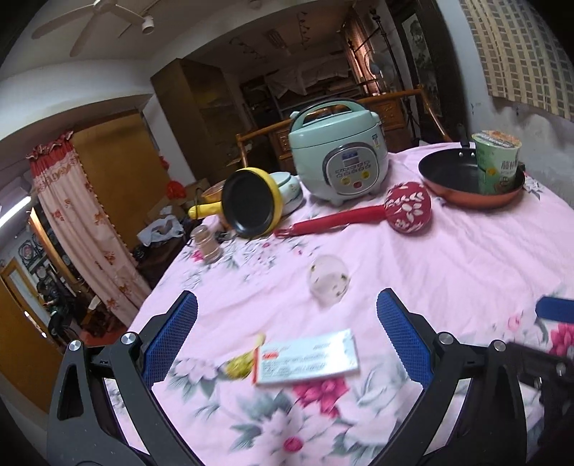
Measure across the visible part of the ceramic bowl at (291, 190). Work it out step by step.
True size ≈ 10.1 cm
Opposite edges: (282, 171), (294, 210)
Apparent size = √((294 − 282)² + (210 − 171)²) = 41 px
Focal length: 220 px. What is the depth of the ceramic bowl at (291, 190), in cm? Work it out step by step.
Depth = focal length × true size ÷ apparent size = 220 × 10.1 ÷ 41 = 54.2 cm
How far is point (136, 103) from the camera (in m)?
1.698
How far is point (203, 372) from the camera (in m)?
0.225
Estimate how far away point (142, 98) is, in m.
1.682
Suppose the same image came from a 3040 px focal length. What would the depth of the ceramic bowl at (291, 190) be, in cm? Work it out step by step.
Depth = focal length × true size ÷ apparent size = 3040 × 10.1 ÷ 41 = 748.9 cm
